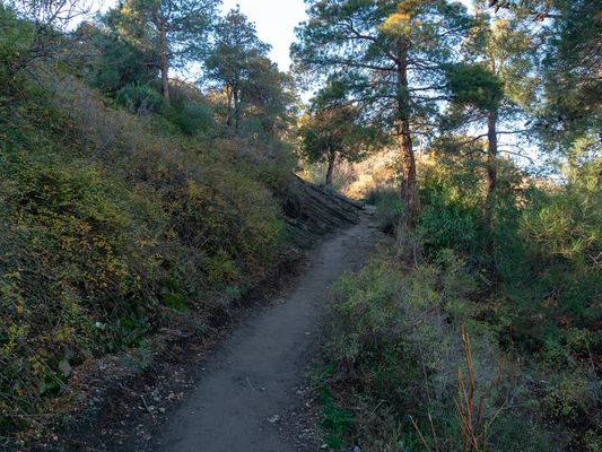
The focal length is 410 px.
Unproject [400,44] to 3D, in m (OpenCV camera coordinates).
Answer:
(3.50, -6.38, 14.35)

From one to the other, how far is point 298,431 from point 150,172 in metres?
6.43

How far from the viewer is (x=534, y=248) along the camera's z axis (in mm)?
10245

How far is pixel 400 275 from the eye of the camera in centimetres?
811

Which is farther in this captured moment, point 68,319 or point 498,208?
point 498,208

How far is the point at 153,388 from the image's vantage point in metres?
5.53

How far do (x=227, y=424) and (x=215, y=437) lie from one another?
31cm

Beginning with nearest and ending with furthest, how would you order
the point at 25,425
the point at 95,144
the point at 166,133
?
the point at 25,425
the point at 95,144
the point at 166,133

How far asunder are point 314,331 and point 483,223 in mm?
9199

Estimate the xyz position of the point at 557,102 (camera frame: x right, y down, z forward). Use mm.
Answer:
(7290, -3516, 11498)

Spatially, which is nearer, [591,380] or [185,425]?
[185,425]

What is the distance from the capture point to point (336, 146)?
54.6 ft

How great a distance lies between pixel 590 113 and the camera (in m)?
11.4

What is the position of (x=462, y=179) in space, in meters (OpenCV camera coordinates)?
(6.02, -1.75, 15.14)

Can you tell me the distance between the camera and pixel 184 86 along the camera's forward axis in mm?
19777

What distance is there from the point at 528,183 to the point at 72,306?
13.7 metres

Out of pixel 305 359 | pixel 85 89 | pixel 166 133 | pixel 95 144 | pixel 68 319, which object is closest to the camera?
pixel 68 319

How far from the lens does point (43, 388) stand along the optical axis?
4260 millimetres

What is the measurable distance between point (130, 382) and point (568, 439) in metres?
7.79

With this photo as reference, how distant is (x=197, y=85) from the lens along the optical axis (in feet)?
62.2

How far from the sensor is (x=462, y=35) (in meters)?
14.0

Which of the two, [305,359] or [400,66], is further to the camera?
[400,66]

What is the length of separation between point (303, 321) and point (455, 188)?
361 inches
